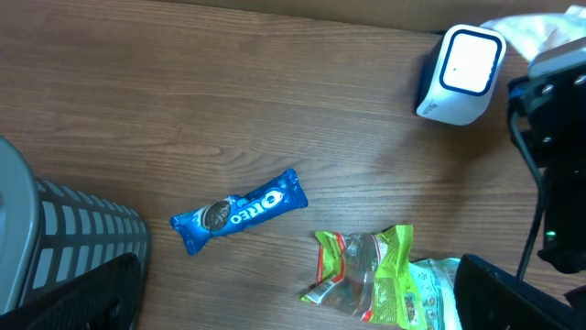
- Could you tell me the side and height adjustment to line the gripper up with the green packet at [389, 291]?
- Right: 0.131 m and down: 0.260 m.
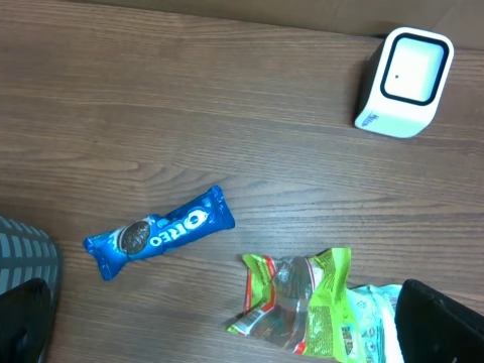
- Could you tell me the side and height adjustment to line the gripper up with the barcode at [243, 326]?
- Right: 0.031 m and down: 0.257 m.
